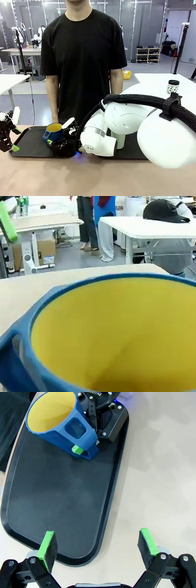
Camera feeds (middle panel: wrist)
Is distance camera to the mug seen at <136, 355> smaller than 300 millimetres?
yes
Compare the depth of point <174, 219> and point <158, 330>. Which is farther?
point <174, 219>
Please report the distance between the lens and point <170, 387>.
roughly 120 millimetres
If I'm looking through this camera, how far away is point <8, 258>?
roughly 2920 millimetres
